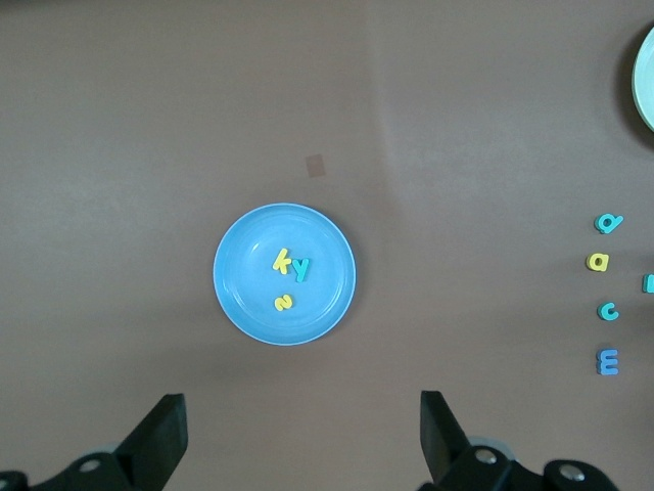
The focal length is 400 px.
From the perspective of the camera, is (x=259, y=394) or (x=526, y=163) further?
(x=259, y=394)

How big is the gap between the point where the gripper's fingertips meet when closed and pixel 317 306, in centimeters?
40.3

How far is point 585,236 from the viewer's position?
1.812 ft

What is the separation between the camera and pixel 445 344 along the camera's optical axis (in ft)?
1.87

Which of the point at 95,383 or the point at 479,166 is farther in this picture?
the point at 95,383

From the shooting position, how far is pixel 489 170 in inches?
21.72

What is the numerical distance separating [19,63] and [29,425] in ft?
1.76

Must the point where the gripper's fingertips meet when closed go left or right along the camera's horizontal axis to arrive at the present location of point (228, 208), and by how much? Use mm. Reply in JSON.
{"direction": "left", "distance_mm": 136}

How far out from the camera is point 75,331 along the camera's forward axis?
1.938ft

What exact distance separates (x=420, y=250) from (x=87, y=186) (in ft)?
1.62

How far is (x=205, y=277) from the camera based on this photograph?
577 mm

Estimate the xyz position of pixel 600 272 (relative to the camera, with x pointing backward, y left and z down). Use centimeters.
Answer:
(-55.5, -38.2, 3.2)

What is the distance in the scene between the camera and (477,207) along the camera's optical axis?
556mm

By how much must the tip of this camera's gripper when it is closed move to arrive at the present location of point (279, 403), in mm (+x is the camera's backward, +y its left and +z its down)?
(-421, 65, 165)

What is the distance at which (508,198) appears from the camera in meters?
0.55

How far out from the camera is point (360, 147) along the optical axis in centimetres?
55.6

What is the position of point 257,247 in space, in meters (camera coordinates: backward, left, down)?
(-0.564, 0.104, -0.004)

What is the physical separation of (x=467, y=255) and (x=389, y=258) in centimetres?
11.0

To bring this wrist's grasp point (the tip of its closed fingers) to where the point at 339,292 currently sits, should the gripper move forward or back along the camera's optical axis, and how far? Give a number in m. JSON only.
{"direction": "forward", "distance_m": 0.396}

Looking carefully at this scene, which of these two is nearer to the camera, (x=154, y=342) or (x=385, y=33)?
(x=385, y=33)

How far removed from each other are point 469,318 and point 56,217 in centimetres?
62.1

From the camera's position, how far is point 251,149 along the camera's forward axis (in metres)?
0.56

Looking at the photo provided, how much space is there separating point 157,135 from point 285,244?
242 mm

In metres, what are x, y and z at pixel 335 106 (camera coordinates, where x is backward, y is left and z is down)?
(-0.554, -0.008, -0.200)

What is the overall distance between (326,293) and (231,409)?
0.749 feet
